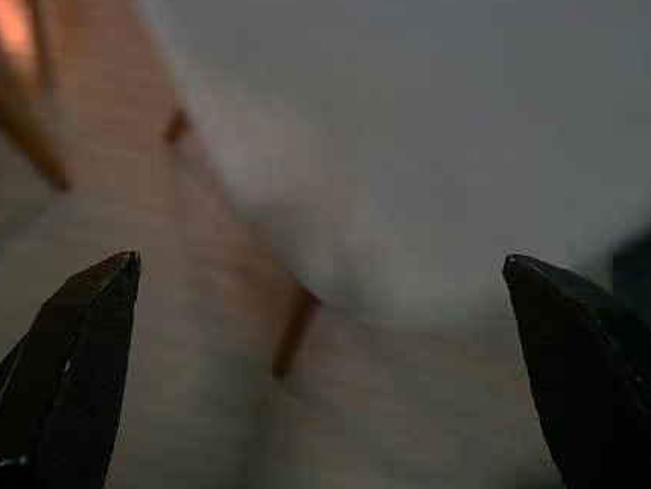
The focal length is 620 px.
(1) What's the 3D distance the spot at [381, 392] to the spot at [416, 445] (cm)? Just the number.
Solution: 7.3
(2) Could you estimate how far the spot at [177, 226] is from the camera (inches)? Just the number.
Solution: 31.4
